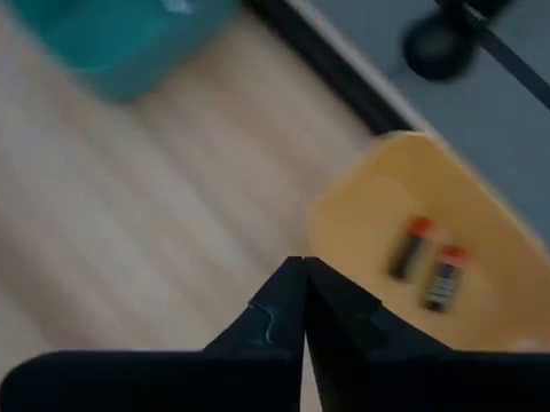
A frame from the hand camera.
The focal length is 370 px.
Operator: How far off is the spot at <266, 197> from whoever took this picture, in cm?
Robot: 27.3cm
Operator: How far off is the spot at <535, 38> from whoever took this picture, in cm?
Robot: 113.3cm
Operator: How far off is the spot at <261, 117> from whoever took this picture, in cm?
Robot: 28.5cm
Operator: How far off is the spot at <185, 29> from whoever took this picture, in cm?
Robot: 24.1cm
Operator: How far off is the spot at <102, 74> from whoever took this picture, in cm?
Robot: 22.0cm
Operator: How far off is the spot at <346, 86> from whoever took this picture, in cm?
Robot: 28.4cm
